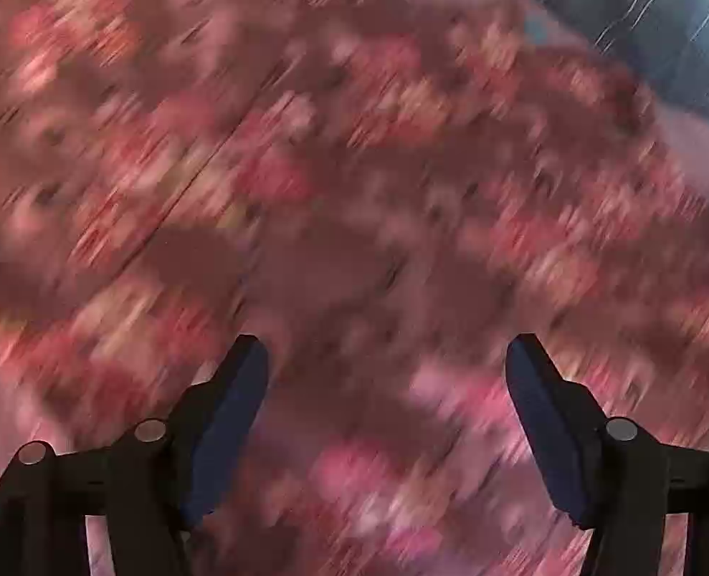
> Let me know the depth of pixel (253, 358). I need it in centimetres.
10.4 centimetres.
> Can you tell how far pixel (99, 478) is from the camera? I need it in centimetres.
7.1 centimetres.
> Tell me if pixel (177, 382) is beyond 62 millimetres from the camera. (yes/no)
Yes.
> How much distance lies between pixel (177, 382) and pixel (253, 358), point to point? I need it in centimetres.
2.6 centimetres.
